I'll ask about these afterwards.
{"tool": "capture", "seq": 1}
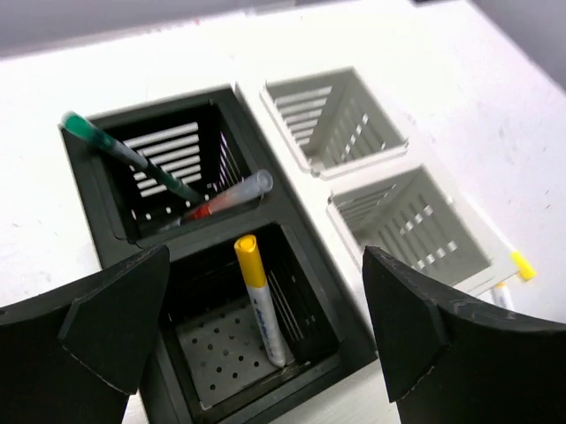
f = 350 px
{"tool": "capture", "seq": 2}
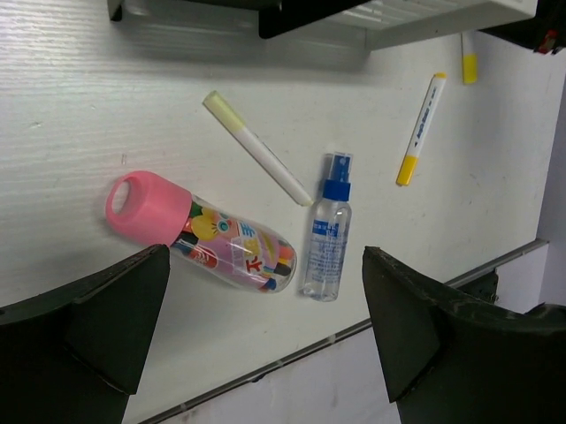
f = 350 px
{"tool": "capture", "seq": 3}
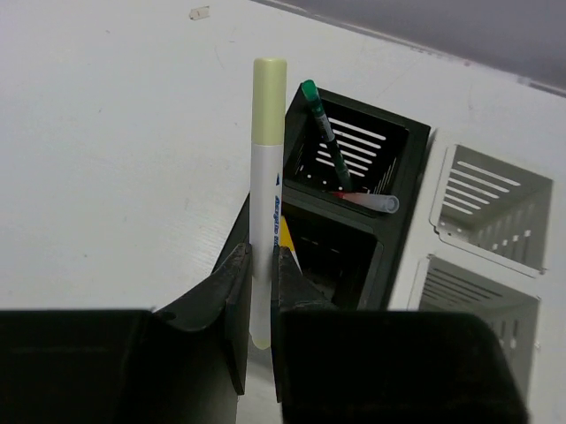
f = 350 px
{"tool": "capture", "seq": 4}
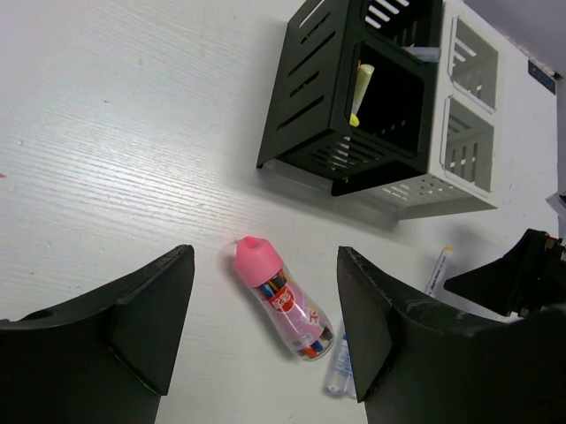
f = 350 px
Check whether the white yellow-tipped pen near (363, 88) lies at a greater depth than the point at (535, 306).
nope
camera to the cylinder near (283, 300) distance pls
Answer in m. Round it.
0.32 m
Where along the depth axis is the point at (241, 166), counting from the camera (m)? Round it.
0.36 m
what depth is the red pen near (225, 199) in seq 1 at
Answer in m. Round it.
0.20 m
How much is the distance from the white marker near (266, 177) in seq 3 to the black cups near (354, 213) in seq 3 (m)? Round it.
0.11 m
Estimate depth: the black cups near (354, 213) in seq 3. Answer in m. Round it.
0.23 m
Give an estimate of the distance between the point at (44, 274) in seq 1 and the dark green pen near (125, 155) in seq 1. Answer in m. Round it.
0.15 m
